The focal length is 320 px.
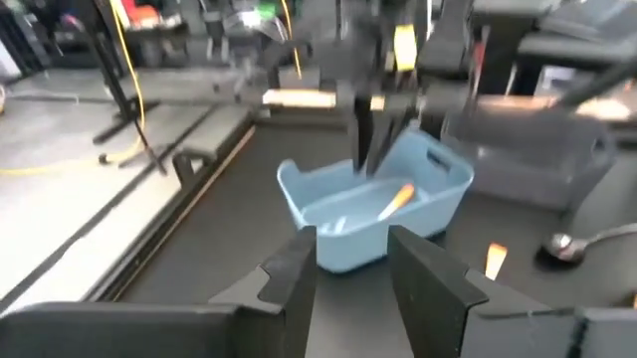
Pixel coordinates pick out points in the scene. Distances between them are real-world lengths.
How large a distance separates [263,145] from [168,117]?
7.840 ft

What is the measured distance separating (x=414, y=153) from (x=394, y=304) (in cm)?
21.3

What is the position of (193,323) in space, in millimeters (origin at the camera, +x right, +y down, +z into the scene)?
(-14, 16, 35)

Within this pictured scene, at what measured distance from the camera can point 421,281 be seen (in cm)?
7.8

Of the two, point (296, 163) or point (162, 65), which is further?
point (162, 65)

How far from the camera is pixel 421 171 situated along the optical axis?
0.455 m

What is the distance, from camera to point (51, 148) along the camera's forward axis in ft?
7.837

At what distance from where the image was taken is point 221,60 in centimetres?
277.5

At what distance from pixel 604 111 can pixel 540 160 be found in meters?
0.232

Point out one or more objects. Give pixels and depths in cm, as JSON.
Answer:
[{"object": "orange handle", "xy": [395, 199], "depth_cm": 44.7}]

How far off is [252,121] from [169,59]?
3.585m

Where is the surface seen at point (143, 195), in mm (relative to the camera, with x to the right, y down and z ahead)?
(-1022, 75, 1842)

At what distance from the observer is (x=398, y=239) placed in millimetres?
93

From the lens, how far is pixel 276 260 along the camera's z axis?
0.253 feet

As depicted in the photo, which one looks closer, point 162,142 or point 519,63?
point 519,63

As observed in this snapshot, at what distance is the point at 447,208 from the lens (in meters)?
0.348

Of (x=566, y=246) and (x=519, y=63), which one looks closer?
(x=566, y=246)

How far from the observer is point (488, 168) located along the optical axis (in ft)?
1.343
